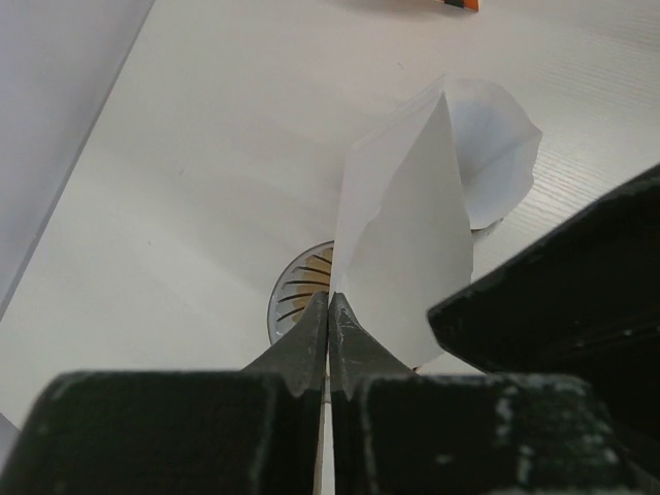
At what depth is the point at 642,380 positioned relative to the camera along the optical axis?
83 mm

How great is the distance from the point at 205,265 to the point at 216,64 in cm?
27.5

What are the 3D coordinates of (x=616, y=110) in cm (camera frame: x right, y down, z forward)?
(29.0, -14.4, 41.0)

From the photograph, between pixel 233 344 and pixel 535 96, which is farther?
pixel 233 344

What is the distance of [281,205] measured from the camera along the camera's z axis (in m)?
0.502

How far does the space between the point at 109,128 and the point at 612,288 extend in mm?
663

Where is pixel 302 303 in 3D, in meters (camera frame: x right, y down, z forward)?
(-0.023, 0.039, 0.299)

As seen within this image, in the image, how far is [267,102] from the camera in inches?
20.47

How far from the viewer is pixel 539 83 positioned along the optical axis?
1.416 ft

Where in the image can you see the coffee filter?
(413, 258)

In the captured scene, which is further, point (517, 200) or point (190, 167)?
point (190, 167)

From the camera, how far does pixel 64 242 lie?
594 mm

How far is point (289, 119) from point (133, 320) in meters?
0.342

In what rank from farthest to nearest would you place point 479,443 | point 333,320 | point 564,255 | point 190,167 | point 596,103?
point 190,167 > point 596,103 > point 333,320 > point 564,255 > point 479,443

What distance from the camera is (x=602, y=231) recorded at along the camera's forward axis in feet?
0.271

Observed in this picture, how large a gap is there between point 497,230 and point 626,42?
0.232m

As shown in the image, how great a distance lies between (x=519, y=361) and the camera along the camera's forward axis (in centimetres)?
10.5

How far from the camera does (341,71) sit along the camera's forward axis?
0.495m
